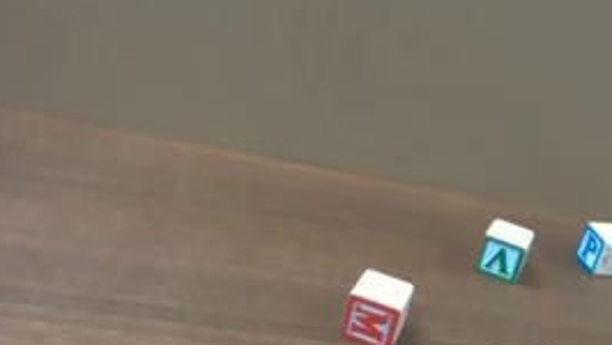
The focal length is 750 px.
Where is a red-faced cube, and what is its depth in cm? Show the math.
Position in the image: (380, 300)
Edges: (364, 344), (388, 277)
Span in the image = √((388 − 364)² + (344 − 277)²) = 71 px
Actual span ≈ 4.0 cm
Depth = focal length × actual span / span in the image = 750 × 4.0 / 71 = 42.3 cm
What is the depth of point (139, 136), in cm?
60.1
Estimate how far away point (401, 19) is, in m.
0.56
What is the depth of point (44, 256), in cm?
43.3
